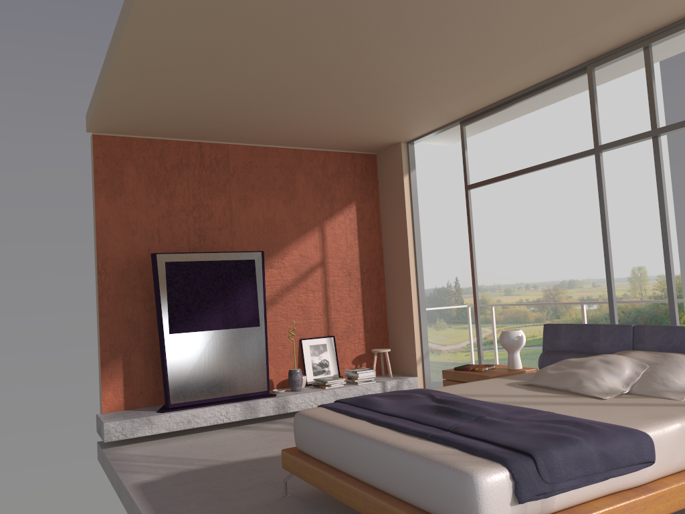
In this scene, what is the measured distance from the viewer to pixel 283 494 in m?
3.98

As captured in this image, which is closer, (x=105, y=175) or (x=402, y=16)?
(x=402, y=16)

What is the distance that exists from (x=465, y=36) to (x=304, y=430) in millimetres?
3030

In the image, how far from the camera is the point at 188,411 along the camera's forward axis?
584 centimetres

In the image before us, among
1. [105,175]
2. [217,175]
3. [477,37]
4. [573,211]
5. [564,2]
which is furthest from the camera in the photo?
[573,211]

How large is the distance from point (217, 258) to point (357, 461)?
3632 mm

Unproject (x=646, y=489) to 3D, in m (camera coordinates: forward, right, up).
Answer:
(2.78, 1.42, -1.09)

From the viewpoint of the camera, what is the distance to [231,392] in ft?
20.2

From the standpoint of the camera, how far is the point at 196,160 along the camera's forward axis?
22.0ft

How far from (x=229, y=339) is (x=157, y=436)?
3.92 feet

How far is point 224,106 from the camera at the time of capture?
563 cm

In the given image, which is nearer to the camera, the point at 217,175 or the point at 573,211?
the point at 217,175

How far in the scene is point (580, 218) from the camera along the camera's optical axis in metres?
23.0

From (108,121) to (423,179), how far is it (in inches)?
760

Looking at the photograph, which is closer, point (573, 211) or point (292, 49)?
point (292, 49)

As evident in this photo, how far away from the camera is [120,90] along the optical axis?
5.05 metres

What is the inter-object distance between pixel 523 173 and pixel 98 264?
4381 millimetres

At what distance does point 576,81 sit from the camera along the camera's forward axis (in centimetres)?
554

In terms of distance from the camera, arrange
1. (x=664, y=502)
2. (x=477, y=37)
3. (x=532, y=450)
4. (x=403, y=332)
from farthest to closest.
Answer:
(x=403, y=332) > (x=477, y=37) > (x=664, y=502) > (x=532, y=450)

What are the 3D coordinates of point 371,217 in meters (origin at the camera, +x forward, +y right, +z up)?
(7.74, 0.38, 0.52)

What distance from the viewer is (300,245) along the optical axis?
7215 mm

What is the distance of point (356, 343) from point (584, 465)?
4972 millimetres

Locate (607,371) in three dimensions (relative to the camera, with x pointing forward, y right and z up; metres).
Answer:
(3.84, 1.71, -0.74)
